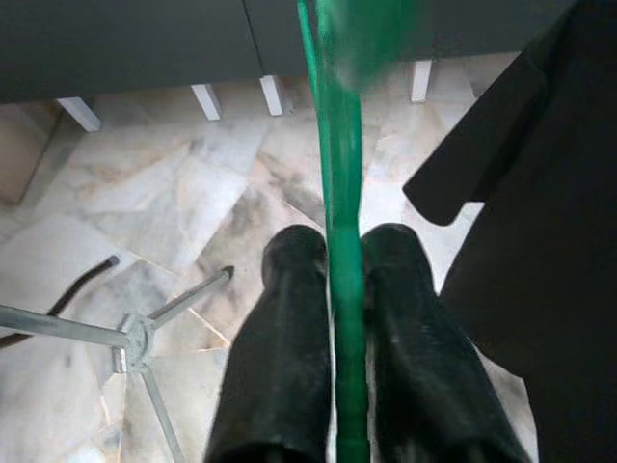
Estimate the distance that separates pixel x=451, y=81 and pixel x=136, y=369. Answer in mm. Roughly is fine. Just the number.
1013

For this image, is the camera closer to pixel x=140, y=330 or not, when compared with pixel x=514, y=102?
no

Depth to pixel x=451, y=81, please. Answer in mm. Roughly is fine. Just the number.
1048

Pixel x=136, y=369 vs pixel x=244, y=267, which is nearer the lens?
pixel x=136, y=369

